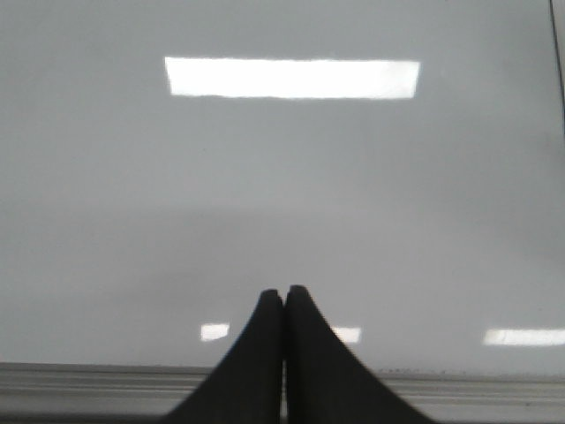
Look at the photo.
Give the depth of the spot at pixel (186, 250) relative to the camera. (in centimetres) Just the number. 19.9
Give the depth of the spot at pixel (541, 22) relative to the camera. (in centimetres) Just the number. 24.1
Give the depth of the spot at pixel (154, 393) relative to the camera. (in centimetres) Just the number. 17.6
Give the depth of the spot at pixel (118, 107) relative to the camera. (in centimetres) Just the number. 20.9
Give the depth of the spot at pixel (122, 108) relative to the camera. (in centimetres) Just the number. 20.9
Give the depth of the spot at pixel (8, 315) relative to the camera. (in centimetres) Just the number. 18.6
